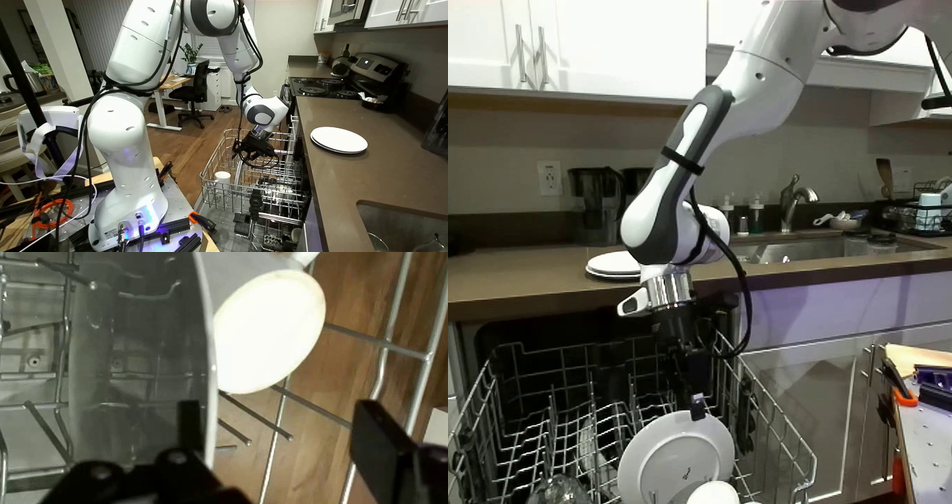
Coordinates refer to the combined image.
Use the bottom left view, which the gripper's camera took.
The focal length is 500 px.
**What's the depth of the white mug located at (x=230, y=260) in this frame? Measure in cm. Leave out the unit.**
26.9

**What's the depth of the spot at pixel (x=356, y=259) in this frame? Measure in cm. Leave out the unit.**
128.2

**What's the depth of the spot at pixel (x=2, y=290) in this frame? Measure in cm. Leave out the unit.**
28.2

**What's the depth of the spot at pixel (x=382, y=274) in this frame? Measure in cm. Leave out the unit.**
134.9

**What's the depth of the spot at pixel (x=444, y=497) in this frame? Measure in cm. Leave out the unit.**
10.6

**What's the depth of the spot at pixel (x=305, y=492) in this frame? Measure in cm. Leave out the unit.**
147.0

